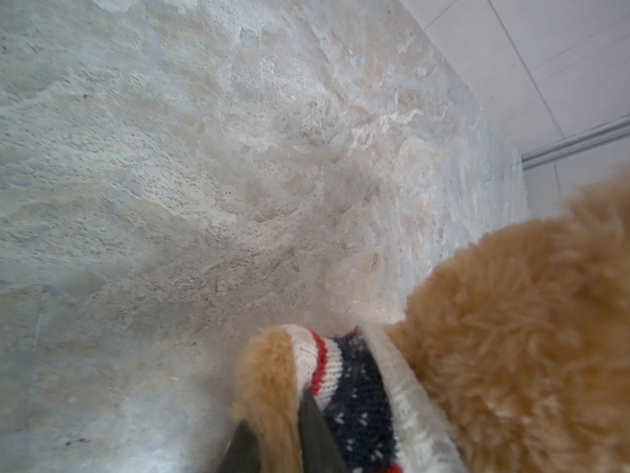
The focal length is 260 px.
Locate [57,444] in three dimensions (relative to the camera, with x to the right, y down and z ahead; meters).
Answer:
(-0.113, 0.085, 0.097)

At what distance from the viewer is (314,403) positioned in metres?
0.083

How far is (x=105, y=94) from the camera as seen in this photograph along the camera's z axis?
13.9cm

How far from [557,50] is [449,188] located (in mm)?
334

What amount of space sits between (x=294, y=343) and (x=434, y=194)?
34.7 cm

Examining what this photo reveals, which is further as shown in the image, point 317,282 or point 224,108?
point 317,282

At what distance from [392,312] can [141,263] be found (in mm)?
229

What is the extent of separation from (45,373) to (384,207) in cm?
29.1

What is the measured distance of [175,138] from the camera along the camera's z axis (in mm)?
160

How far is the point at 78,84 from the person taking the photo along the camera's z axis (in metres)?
0.131

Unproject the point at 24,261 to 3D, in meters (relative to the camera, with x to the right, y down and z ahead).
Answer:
(-0.131, 0.010, 0.102)

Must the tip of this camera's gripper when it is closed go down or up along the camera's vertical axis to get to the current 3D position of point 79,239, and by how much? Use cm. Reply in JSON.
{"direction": "up", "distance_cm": 5.5}

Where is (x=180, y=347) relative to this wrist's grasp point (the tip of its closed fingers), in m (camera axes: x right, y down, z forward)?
(-0.063, 0.003, 0.048)

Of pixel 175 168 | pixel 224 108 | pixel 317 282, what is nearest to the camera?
pixel 175 168

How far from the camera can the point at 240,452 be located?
0.199 ft

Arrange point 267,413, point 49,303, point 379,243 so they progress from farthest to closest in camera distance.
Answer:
1. point 379,243
2. point 49,303
3. point 267,413

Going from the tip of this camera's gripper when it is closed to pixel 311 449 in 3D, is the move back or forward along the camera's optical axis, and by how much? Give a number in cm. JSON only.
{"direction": "back", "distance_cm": 2.7}

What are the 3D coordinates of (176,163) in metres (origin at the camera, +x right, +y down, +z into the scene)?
(-0.087, -0.042, 0.158)

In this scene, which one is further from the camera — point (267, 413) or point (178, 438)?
point (178, 438)

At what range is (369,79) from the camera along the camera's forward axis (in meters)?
0.330

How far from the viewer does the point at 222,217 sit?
0.171 metres

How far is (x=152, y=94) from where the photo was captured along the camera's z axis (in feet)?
0.512

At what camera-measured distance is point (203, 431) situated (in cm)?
13.8

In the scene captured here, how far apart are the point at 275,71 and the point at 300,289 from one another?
0.571 ft

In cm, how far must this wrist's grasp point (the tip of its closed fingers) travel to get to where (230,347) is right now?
7.9

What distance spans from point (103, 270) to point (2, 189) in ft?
0.172

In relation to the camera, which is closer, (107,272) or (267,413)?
(267,413)
